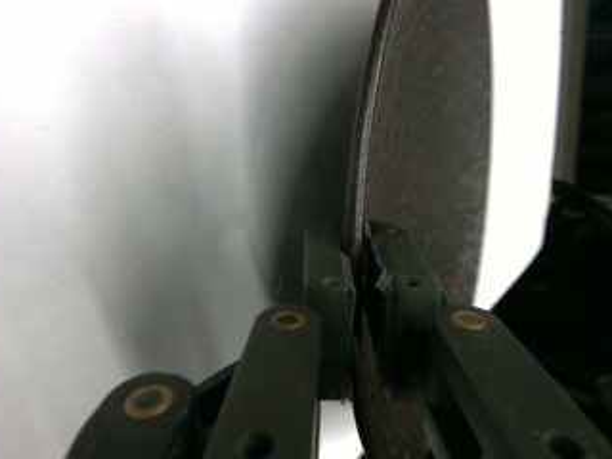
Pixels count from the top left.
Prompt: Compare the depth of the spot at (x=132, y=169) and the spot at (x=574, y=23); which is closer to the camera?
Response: The spot at (x=132, y=169)

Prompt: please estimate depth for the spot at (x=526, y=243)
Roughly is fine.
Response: About 36 cm

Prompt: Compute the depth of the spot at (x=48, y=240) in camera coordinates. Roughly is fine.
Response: About 10 cm

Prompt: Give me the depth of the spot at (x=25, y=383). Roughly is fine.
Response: About 10 cm

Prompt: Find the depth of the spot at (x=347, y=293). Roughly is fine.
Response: About 8 cm

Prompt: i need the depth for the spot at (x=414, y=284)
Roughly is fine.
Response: About 8 cm

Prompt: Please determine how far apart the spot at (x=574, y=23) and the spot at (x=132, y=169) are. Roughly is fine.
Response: About 172 cm

